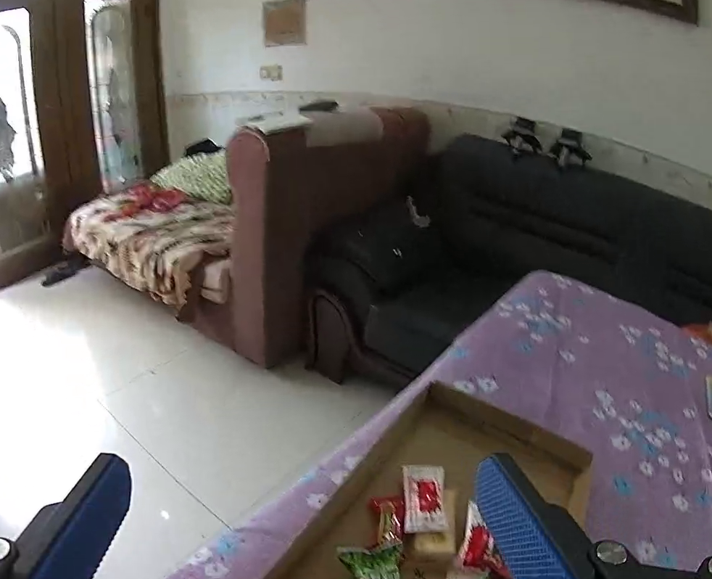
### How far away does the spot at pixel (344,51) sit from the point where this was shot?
About 202 cm.

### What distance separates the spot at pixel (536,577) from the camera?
About 7 cm.

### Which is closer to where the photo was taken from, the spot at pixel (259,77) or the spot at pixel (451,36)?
The spot at pixel (451,36).

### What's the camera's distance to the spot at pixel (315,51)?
About 210 cm.

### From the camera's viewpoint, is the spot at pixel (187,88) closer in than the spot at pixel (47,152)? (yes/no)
No.

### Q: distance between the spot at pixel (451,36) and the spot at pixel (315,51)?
About 75 cm.

